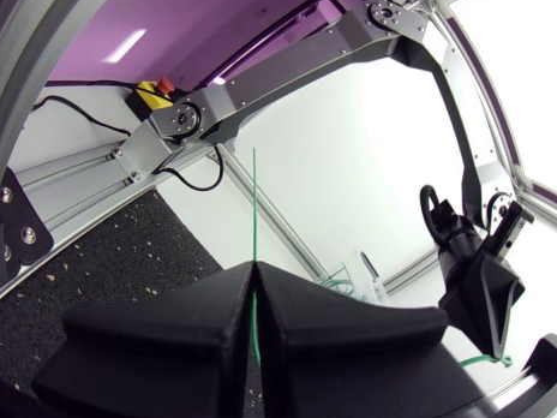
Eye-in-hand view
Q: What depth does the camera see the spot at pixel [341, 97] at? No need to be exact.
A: About 68 centimeters.
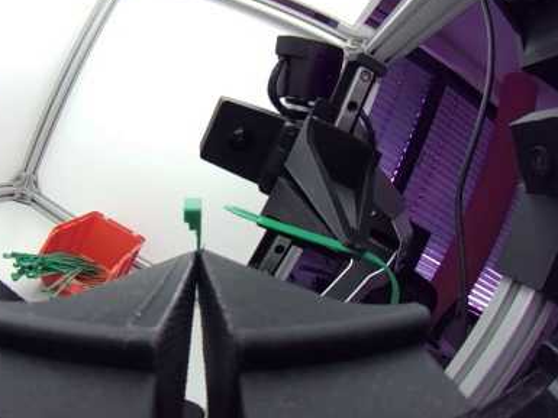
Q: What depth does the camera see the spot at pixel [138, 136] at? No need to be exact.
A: About 76 centimeters.
